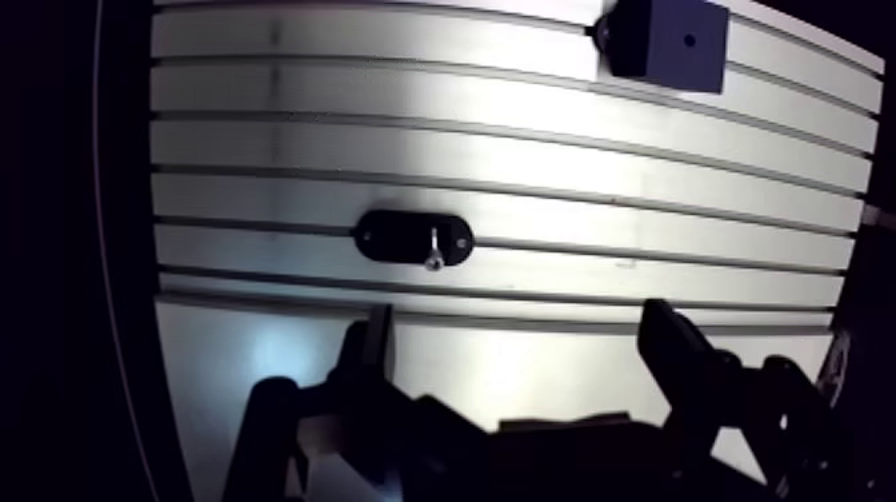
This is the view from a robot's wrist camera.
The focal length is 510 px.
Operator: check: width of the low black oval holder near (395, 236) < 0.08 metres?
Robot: yes
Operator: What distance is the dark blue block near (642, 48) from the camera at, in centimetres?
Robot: around 35.1 centimetres
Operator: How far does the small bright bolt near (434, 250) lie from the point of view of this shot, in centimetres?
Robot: around 41.5 centimetres
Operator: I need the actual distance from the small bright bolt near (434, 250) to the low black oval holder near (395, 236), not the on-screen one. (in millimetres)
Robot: around 46 millimetres
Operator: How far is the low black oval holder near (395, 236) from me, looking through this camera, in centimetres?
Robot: around 44.4 centimetres
